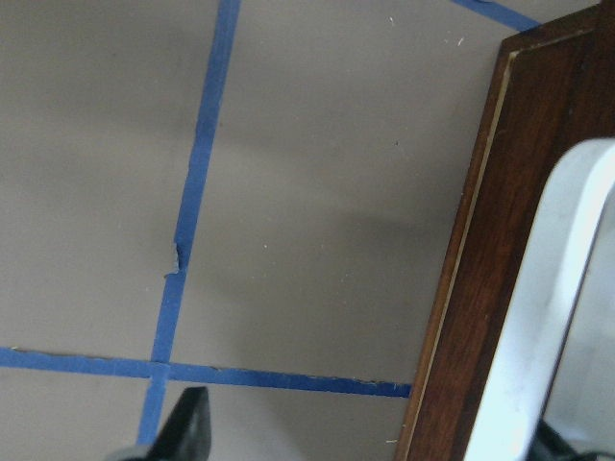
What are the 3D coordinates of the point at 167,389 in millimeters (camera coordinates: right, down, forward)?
(-80, 90, 245)

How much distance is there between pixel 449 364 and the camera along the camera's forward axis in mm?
262

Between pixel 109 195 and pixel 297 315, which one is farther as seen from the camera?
pixel 297 315

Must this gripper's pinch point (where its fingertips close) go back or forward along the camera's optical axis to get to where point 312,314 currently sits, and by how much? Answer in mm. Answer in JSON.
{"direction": "forward", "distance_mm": 105}

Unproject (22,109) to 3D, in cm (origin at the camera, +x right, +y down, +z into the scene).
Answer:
(-13.4, -5.5, 20.4)

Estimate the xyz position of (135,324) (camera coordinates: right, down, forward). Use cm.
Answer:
(-9.4, 5.1, 23.4)

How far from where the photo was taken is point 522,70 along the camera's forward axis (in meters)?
0.253

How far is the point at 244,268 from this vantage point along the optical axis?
248 mm

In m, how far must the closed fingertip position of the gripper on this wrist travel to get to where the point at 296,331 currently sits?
0.106

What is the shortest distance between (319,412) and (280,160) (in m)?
0.157

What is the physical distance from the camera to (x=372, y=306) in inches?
10.87

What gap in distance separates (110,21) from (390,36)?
147 millimetres

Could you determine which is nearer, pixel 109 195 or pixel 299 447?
pixel 109 195

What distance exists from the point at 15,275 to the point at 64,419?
0.264 feet

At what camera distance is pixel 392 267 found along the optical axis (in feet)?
0.905

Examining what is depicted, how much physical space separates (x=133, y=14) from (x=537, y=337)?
0.220 metres

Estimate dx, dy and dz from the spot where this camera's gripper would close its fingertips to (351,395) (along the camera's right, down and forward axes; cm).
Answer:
(1.3, 4.6, 12.2)

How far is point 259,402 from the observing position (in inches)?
10.38

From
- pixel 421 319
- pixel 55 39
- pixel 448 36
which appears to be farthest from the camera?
pixel 421 319

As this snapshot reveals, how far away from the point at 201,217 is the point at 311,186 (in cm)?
6.3

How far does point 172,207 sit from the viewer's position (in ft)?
0.758

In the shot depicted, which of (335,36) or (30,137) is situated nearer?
(30,137)

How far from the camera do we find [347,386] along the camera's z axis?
0.915ft

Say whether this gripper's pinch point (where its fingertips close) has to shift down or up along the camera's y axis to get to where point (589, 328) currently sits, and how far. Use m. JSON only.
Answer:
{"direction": "up", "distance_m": 0.022}

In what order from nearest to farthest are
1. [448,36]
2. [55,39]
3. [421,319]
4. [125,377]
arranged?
[55,39], [125,377], [448,36], [421,319]

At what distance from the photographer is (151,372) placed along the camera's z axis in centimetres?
24.1

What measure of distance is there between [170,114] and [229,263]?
84 mm
